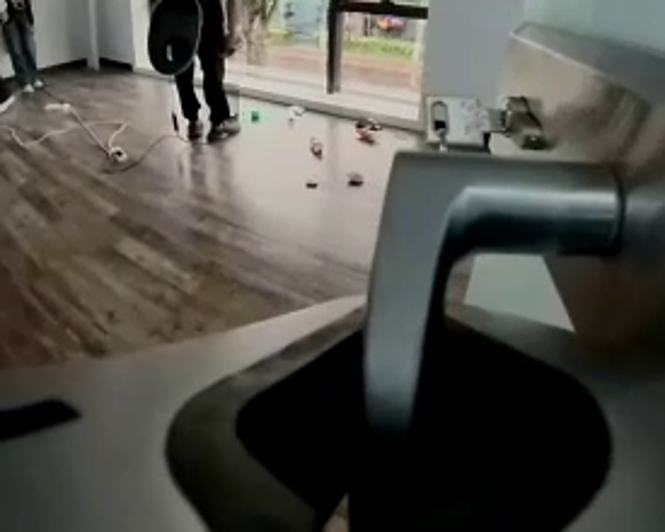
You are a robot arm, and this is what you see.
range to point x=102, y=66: 4.19 m.
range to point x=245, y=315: 1.39 m.
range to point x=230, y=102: 2.57 m.
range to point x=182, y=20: 1.68 m.
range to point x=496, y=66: 2.12 m.
